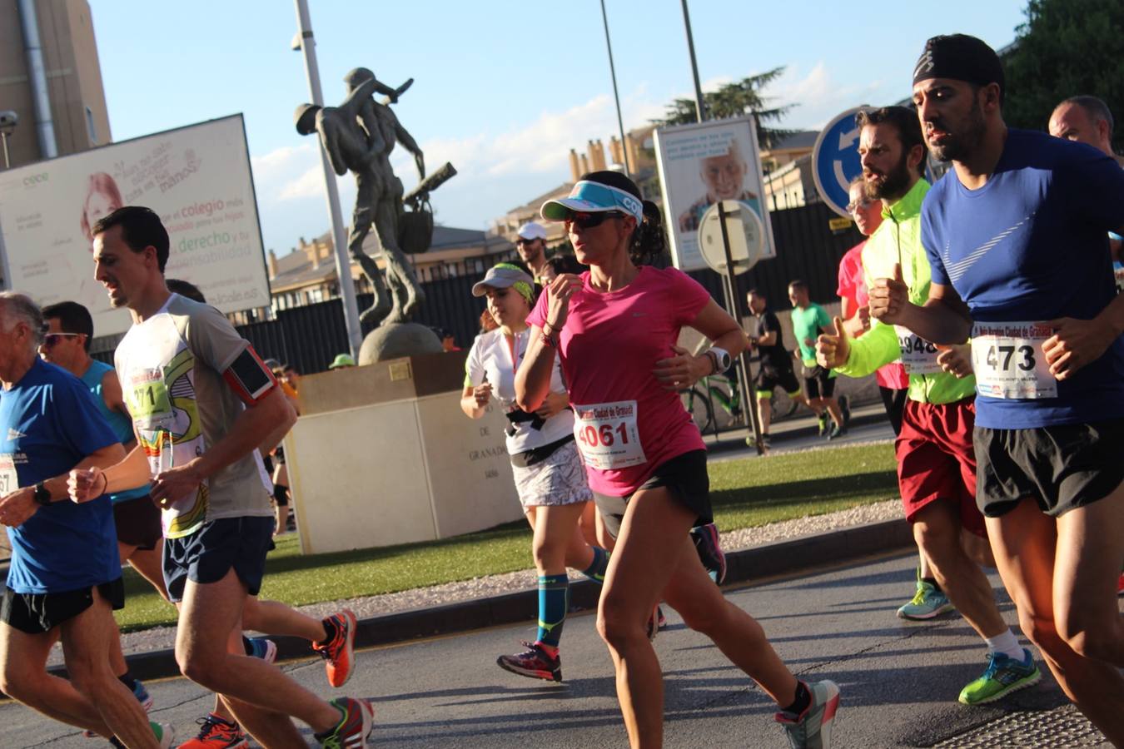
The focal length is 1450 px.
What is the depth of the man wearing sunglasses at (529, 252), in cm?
826.6
